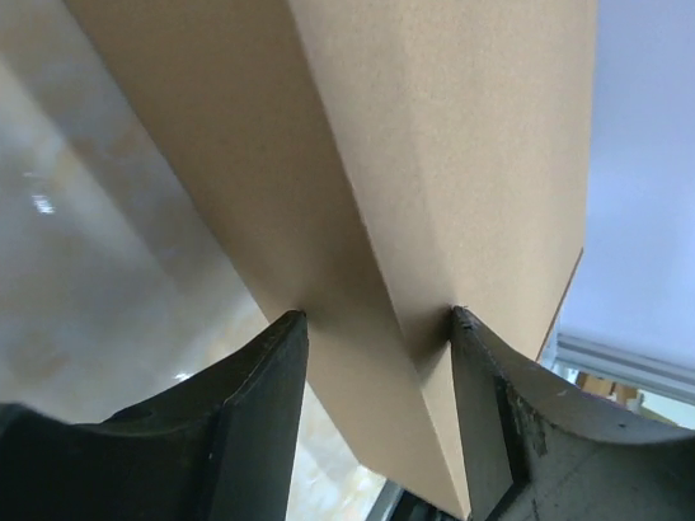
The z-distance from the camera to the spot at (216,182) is 12.1 cm.
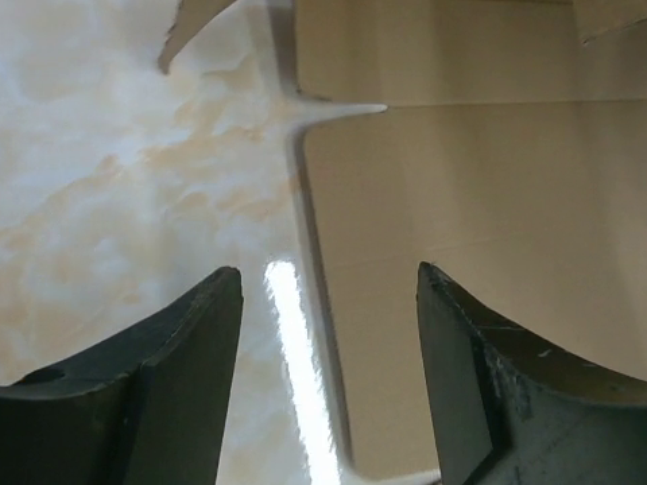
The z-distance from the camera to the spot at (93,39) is 20.7 cm.
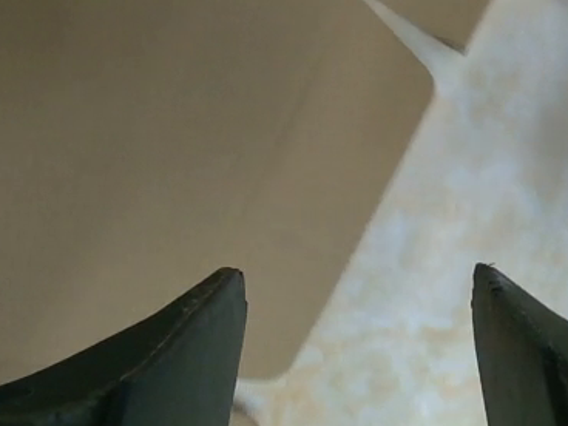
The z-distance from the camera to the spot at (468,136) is 29.1 cm.
